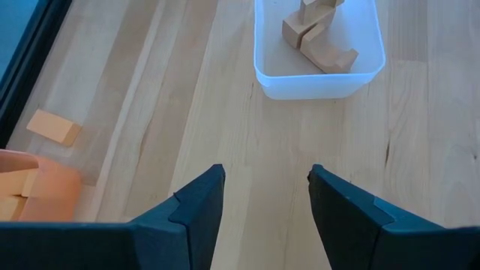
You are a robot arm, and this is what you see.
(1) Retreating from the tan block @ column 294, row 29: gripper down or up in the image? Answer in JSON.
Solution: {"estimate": "down"}
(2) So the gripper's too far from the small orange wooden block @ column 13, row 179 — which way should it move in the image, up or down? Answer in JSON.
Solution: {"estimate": "down"}
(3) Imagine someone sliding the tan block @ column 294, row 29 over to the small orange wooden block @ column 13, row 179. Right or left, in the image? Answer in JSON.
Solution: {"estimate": "left"}
